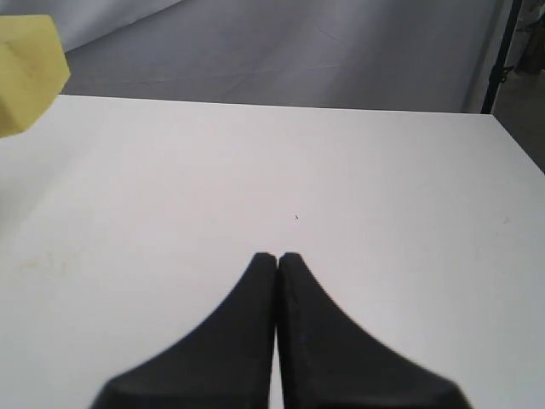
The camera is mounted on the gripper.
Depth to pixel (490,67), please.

36.7 in.

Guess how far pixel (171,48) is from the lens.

38.8 in.

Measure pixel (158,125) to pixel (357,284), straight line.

13.8 in.

